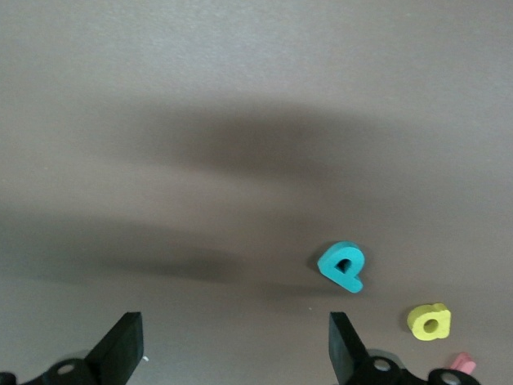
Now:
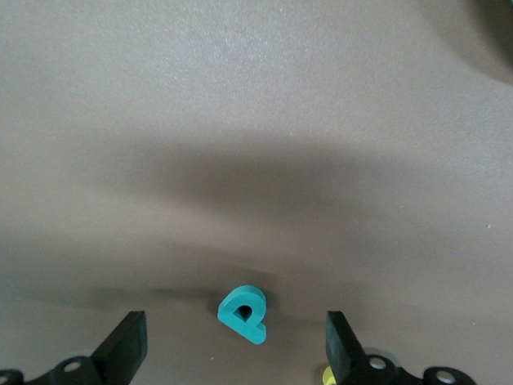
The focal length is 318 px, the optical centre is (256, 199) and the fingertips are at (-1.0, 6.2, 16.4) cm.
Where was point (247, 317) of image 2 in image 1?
[346, 269]
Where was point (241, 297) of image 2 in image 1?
[342, 252]
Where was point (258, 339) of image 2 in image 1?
[355, 288]
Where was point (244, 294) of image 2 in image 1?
[344, 249]
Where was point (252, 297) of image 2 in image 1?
[351, 251]
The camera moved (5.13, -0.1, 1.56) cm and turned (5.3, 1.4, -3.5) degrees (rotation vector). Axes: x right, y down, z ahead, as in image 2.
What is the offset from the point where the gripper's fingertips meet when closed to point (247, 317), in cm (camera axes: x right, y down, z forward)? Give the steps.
In image 1: (346, 269)
Lens distortion: small
Without the rotation = (346, 269) rotated by (-5.3, -1.4, 3.5) degrees = (334, 305)
Parallax in x = 334 − 247 = 87 px
Pixels from centre = 334 − 256 = 78 px
Depth = (focal length × move right − pixels from centre × move ahead) ÷ parallax = (318 × 5.13 − 78 × 1.56) ÷ 87 = (1631.34 − 121.68) ÷ 87 = 1509.66 ÷ 87 = 17.4 cm
Right of the camera = (x − centre x) × depth ÷ focal length = (247 − 256) × 17.4 ÷ 318 = -0.5 cm
Down from the camera = (y − centre y) × depth ÷ focal length = (317 − 199) × 17.4 ÷ 318 = 6.5 cm
From the fingertips = (right, down, depth) − fingertips = (-0.5, 6.5, 17.4) − (-1.0, 6.2, 16.4) = (0.5, 0.3, 1.0) cm
Between the fingers? maybe
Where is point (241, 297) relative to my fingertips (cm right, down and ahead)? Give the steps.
In image 1: (342, 252)
Lens distortion: small
Without the rotation = (342, 252) rotated by (-5.3, -1.4, 3.5) degrees = (331, 287)
Parallax in x = 331 − 241 = 90 px
Pixels from centre = 331 − 256 = 75 px
Depth = (focal length × move right − pixels from centre × move ahead) ÷ parallax = (318 × 5.13 − 75 × 1.56) ÷ 90 = (1631.34 − 117) ÷ 90 = 1514.34 ÷ 90 = 16.8 cm
Right of the camera = (x − centre x) × depth ÷ focal length = (241 − 256) × 16.8 ÷ 318 = -0.8 cm
Down from the camera = (y − centre y) × depth ÷ focal length = (297 − 199) × 16.8 ÷ 318 = 5.2 cm
From the fingertips = (right, down, depth) − fingertips = (-0.8, 5.2, 16.8) − (-1.0, 6.2, 16.4) = (0.2, -1.0, 0.4) cm
Between the fingers? yes
